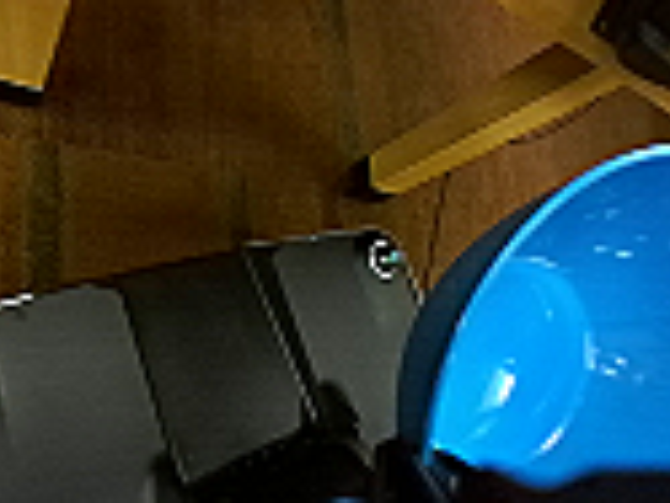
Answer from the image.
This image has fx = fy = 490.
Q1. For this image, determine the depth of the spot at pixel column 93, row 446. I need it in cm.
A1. 44.8 centimetres.

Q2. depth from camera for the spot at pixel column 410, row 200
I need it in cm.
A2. 122.2 centimetres.

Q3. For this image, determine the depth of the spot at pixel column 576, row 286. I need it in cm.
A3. 19.7 centimetres.

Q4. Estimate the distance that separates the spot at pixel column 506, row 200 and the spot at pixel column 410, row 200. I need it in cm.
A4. 44.4 centimetres.

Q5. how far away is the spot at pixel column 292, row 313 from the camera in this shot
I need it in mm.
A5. 608 millimetres.

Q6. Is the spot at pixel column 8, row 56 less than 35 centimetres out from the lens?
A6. No.

